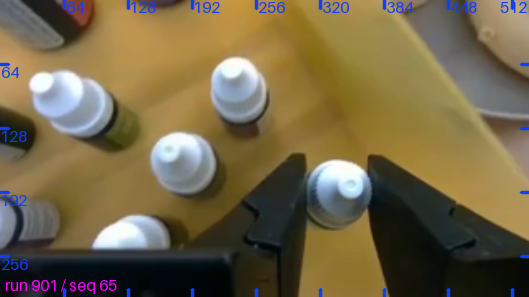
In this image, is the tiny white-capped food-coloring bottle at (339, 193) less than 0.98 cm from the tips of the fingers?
No

